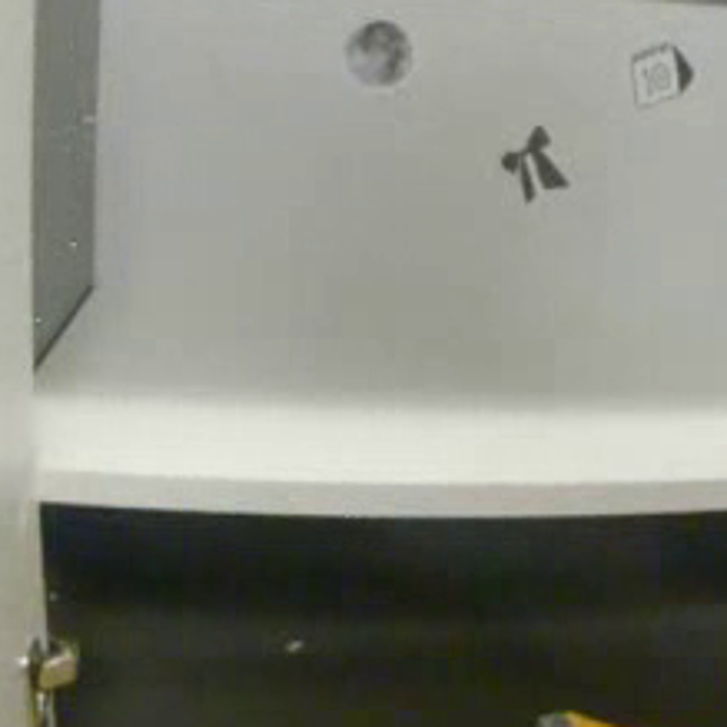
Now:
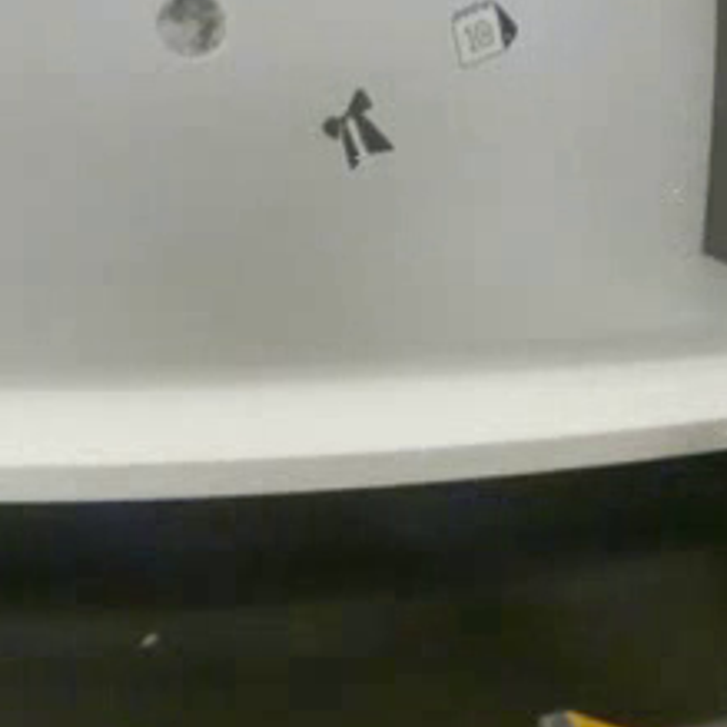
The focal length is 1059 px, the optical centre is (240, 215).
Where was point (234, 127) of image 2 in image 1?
[415, 158]
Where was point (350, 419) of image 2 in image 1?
[514, 451]
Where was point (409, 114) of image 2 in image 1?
[585, 152]
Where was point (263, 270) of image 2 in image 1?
[436, 297]
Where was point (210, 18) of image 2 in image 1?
[397, 49]
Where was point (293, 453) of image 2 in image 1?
[460, 481]
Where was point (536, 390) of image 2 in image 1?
[692, 431]
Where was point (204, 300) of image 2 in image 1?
[376, 323]
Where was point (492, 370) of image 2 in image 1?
[652, 409]
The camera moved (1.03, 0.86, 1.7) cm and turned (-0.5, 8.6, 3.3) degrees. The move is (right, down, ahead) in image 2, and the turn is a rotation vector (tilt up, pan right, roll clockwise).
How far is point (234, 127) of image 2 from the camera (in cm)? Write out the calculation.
Match in image 1: (415, 158)
Lens distortion: too large to triangulate
Estimated depth ≈ 55.2 cm
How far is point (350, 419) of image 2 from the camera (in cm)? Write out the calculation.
Match in image 1: (514, 451)
Lens distortion: too large to triangulate
Estimated depth ≈ 36.6 cm
